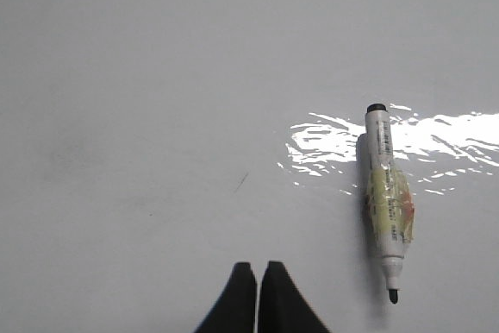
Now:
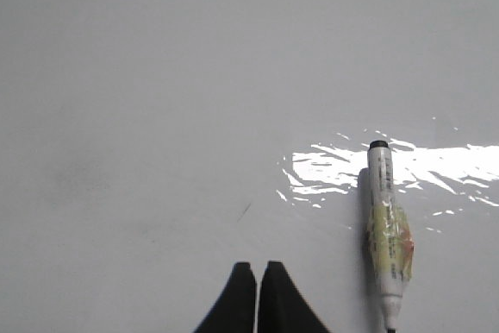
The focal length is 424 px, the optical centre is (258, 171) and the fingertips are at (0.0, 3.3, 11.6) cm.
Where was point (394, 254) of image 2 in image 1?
[395, 216]
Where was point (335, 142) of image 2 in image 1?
[333, 110]
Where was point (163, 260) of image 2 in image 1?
[162, 233]
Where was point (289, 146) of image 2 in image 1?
[285, 115]
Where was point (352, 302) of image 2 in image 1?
[353, 265]
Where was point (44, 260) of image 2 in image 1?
[43, 238]
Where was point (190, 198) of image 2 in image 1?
[186, 171]
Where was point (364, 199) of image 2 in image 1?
[364, 165]
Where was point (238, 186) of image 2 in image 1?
[235, 157]
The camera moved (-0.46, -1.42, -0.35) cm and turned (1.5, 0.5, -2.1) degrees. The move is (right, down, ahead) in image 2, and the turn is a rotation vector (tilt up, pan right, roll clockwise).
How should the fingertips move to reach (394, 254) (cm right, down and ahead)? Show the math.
Match in image 1: (395, 216)
Lens distortion: small
Corrected for the turn = (395, 216) rotated by (-1.5, -0.5, 2.1) degrees = (389, 232)
Parallax in y = 232 - 254 = -22 px
Pixels from centre = 232 - 171 = 61 px
Depth = (focal length * move down - pixels from centre * move ahead) / parallax = (424 * (-1.42) - 61 * (-0.35)) / (-22) = (-602.08 - (-21.35)) / (-22) = -580.73 / (-22) = 26.4 cm
Right of the camera = (x - centre x) * depth / focal length = (394 - 258) * 26.4 / 424 = 8.5 cm
Down from the camera = (y - centre y) * depth / focal length = (254 - 171) * 26.4 / 424 = 5.2 cm
From the fingertips = (right, down, depth) - fingertips = (8.5, 5.2, 26.4) - (0.0, 3.3, 11.6) = (8.5, 1.9, 14.8) cm
Would the fingertips close on that exact spot? no
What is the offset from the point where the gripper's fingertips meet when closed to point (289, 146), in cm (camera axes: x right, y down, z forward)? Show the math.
Match in image 1: (285, 115)
Lens distortion: small
Corrected for the turn = (285, 115) rotated by (-1.5, -0.5, 2.1) degrees = (283, 127)
Parallax in y = 127 - 146 = -19 px
Pixels from centre = 127 - 171 = -44 px
Depth = (focal length * move down - pixels from centre * move ahead) / parallax = (424 * (-1.42) - (-44) * (-0.35)) / (-19) = (-602.08 - 15.4) / (-19) = -617.48 / (-19) = 32.5 cm
Right of the camera = (x - centre x) * depth / focal length = (289 - 258) * 32.5 / 424 = 2.4 cm
Down from the camera = (y - centre y) * depth / focal length = (146 - 171) * 32.5 / 424 = -1.9 cm
From the fingertips = (right, down, depth) - fingertips = (2.4, -1.9, 32.5) - (0.0, 3.3, 11.6) = (2.4, -5.2, 20.9) cm
Would the fingertips close on that exact spot? no
